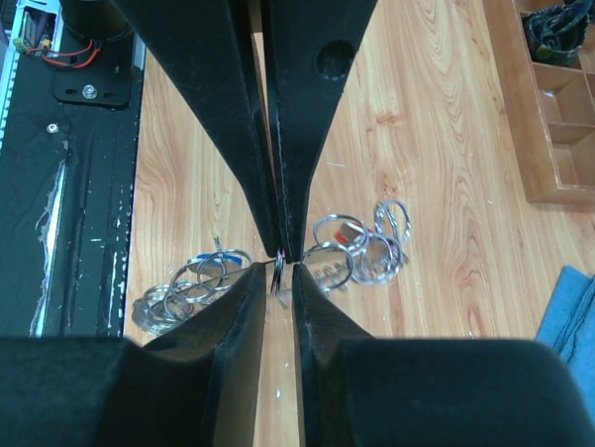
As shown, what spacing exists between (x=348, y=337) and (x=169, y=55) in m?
0.066

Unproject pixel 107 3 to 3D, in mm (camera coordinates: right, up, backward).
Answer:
(-180, 208, -360)

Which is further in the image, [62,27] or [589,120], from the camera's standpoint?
[589,120]

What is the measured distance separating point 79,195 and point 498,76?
1.799ft

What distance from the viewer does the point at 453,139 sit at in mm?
486

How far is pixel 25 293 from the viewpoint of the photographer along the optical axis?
324mm

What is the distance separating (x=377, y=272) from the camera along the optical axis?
40.8cm

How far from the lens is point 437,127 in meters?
0.485

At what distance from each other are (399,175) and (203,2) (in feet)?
1.349

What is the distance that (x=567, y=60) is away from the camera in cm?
49.5

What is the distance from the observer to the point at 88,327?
33.1 cm

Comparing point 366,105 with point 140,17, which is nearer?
point 140,17

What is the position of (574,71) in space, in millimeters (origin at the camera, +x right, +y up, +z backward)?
(367, 200, -506)

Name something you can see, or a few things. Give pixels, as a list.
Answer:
- ring (278, 268)

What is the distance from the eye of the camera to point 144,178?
1.240ft

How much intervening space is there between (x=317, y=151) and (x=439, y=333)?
1.211ft

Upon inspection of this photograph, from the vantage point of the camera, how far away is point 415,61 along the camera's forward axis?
0.507m

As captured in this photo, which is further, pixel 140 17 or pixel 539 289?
pixel 539 289
